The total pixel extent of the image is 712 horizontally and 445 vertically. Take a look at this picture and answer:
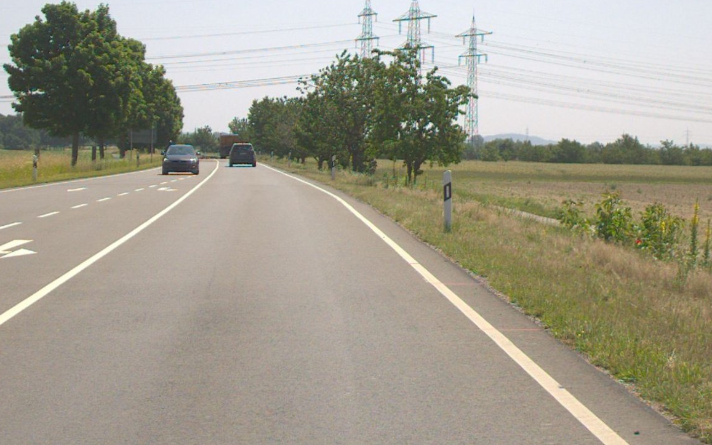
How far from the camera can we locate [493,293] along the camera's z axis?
818 inches

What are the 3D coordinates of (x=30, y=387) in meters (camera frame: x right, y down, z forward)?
(-1.99, 1.00, 12.86)

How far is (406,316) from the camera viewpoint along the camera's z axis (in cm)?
1805

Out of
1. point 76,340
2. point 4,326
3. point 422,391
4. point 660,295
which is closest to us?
point 422,391

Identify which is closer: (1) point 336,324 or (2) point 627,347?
(2) point 627,347

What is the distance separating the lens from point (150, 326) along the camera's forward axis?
1715 centimetres

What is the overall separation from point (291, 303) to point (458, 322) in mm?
2524

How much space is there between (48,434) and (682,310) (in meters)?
8.24

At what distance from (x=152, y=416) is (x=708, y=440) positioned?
3002 millimetres

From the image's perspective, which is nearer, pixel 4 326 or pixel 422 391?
pixel 422 391

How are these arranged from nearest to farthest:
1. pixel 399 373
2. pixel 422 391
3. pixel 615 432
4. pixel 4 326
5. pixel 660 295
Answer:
1. pixel 615 432
2. pixel 422 391
3. pixel 399 373
4. pixel 4 326
5. pixel 660 295

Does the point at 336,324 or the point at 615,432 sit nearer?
the point at 615,432

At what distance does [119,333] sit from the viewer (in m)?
16.5

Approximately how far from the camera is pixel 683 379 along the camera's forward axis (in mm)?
12720

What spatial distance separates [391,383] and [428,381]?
280 millimetres

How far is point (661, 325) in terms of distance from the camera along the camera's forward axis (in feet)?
56.1

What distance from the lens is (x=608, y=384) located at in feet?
43.0

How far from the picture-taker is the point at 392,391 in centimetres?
1277

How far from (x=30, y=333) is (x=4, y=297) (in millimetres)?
3834

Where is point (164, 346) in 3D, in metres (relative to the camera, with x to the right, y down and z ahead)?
(-1.40, 0.90, 15.36)

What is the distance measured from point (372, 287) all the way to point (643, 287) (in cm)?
272

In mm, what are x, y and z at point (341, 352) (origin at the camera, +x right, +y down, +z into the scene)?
(-104, 921, 14997)

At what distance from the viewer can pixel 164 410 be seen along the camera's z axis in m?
11.9
